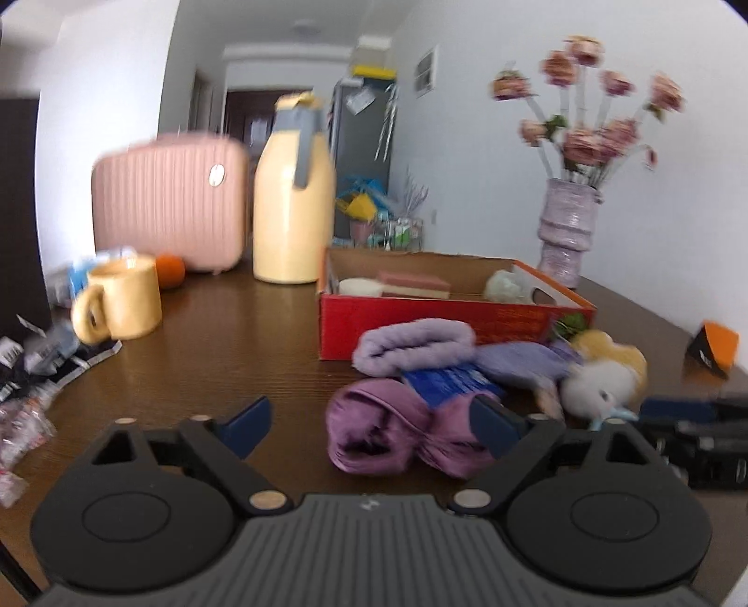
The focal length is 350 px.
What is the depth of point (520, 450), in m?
0.07
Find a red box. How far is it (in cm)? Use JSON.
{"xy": [346, 317], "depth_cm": 33.7}
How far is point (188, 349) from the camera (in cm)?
34.1
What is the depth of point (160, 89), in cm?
192.7
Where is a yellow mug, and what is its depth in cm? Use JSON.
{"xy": [120, 300], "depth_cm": 32.2}
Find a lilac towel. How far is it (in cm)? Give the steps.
Position in the image: (427, 342)
Edges: (352, 356), (474, 336)
Span in pixels = √((474 − 352)² + (356 − 336)²) = 124 px
Physical span ≈ 10.8 cm
Depth = focal length × physical span / span in pixels = 350 × 10.8 / 124 = 30.5 cm
